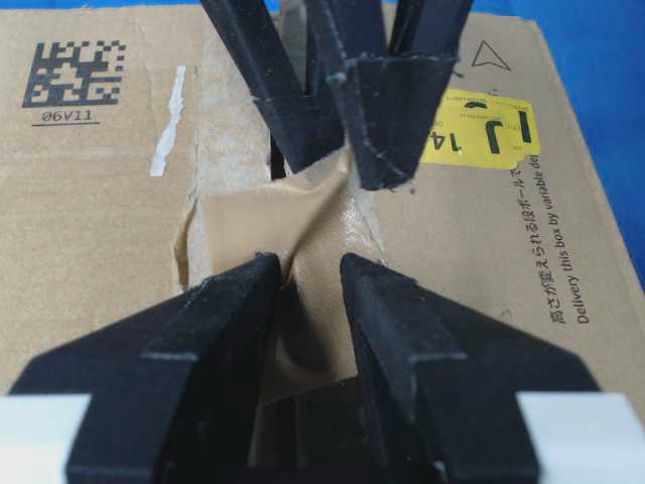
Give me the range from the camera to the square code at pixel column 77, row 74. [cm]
21.6 centimeters.
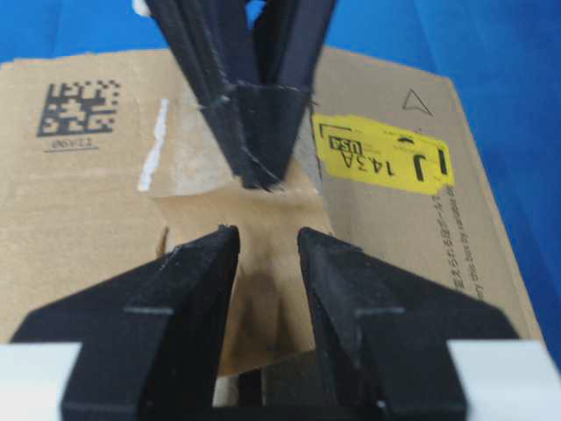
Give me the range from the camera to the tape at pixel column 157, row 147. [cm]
21.8 centimeters.
